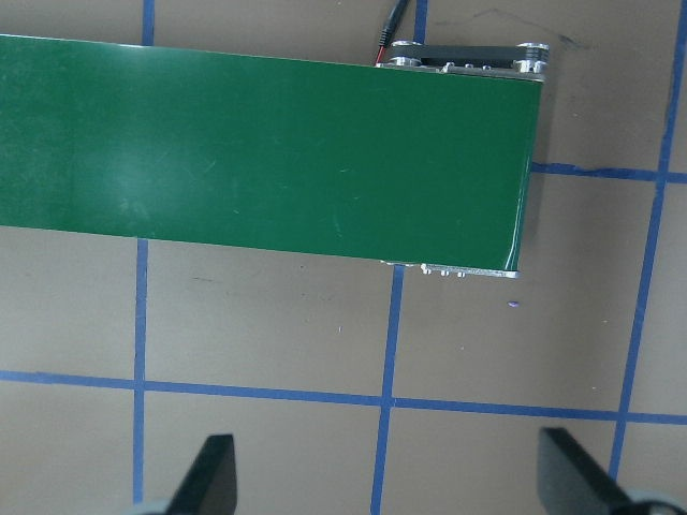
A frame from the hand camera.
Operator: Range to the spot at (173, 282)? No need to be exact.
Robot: 48 centimetres.
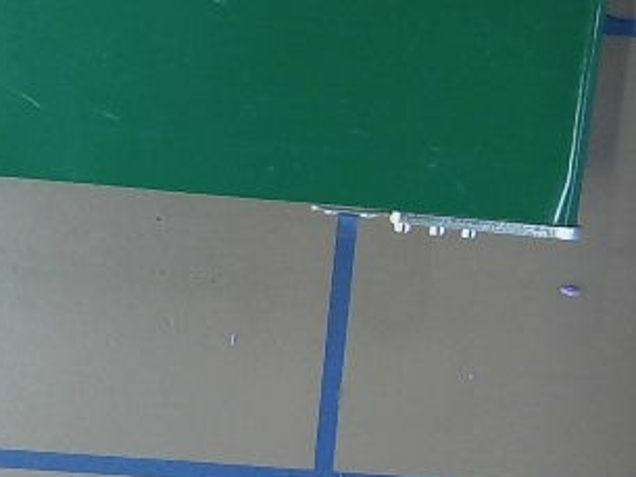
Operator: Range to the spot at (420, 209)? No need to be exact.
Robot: 40 centimetres.
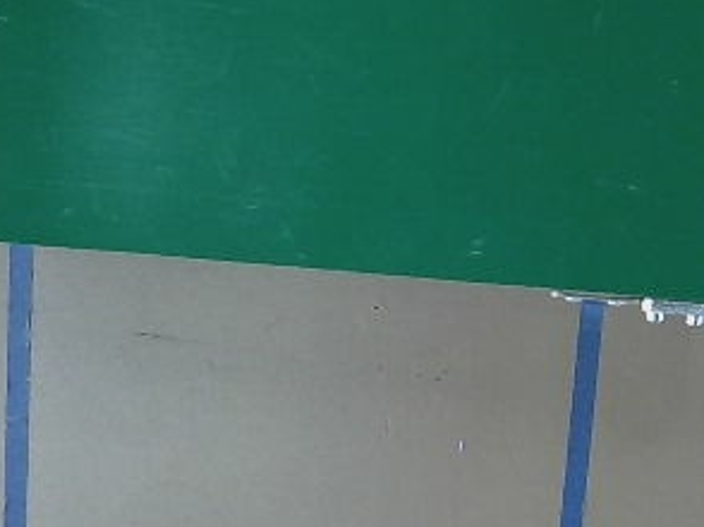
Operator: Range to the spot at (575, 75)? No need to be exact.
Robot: 39 centimetres.
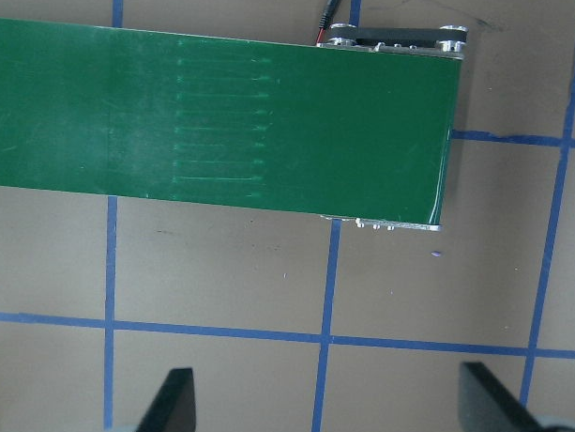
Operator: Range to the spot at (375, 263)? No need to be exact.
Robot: 48 centimetres.
